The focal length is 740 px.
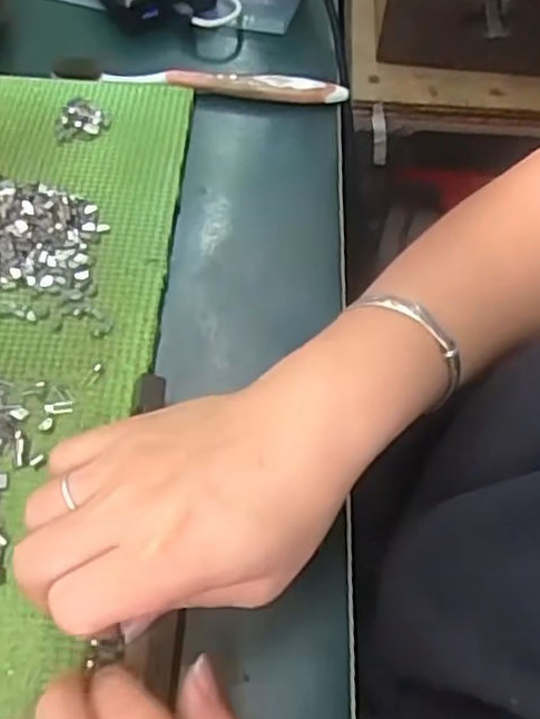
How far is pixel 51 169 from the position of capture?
418mm

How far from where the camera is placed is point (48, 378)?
345 millimetres

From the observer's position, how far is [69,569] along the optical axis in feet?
0.801

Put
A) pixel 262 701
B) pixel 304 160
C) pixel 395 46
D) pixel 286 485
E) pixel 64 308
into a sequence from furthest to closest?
pixel 395 46
pixel 304 160
pixel 64 308
pixel 262 701
pixel 286 485

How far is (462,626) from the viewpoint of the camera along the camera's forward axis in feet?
0.646

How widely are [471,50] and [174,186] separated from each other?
0.761 ft

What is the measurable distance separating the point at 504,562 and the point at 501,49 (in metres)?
0.400

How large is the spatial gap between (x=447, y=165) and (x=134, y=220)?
230mm

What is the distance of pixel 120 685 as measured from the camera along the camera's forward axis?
244 millimetres

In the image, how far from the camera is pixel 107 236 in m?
0.392

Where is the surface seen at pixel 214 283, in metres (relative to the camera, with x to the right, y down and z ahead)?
(-0.029, -0.040, 0.389)

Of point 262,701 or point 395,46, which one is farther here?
point 395,46

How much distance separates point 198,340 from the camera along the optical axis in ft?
1.209

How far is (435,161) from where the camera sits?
508mm

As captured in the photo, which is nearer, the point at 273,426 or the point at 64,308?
the point at 273,426

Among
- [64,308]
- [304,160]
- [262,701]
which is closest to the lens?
[262,701]

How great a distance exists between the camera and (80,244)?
386 mm

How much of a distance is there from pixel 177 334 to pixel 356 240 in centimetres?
25.4

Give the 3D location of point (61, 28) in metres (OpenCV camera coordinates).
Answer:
(-0.150, -0.239, 0.530)

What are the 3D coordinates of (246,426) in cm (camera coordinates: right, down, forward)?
(-0.8, 2.3, 26.0)

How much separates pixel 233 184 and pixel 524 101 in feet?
0.706

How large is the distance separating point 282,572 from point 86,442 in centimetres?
8.7

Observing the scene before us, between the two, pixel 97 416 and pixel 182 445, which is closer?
pixel 182 445
